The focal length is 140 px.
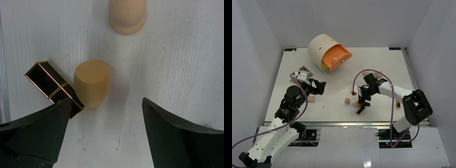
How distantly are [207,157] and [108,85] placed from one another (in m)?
0.114

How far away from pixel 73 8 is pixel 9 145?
0.149 meters

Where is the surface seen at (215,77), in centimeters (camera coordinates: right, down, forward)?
(13.0, -1.1, 17.1)

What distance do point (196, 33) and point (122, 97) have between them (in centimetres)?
11.7

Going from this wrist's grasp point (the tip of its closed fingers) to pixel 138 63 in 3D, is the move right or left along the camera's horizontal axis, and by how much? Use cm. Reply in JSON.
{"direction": "right", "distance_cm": 3.9}

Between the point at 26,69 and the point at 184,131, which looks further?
the point at 26,69

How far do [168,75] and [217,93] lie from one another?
2.74 inches

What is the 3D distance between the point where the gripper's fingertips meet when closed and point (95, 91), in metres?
0.017

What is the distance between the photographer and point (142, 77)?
17.3 centimetres

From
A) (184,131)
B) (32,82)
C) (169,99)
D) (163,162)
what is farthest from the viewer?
(169,99)

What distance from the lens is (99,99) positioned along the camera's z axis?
6.05 inches

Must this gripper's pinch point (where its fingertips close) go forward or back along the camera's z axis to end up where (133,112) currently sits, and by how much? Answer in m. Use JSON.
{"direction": "forward", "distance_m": 0.035}

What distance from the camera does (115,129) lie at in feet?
0.628

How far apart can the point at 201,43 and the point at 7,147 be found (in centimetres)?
20.0

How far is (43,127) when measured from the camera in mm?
91

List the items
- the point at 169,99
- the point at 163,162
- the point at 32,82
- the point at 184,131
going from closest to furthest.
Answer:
the point at 184,131 → the point at 163,162 → the point at 32,82 → the point at 169,99

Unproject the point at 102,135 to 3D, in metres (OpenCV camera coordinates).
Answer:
(-0.014, 0.070, 0.194)

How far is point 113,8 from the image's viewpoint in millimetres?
116

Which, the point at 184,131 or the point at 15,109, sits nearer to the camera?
the point at 184,131

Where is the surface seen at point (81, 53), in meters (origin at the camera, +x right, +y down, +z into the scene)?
(-0.038, -0.040, 0.167)

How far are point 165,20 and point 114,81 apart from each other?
9.3 centimetres

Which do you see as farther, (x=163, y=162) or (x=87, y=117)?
(x=87, y=117)

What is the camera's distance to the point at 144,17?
143 millimetres

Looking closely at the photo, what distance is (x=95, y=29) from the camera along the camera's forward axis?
0.161 meters

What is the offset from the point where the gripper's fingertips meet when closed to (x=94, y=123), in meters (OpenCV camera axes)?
(-0.018, 0.035, 0.040)

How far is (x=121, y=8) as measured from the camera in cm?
11.1

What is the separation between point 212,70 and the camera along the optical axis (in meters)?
0.169
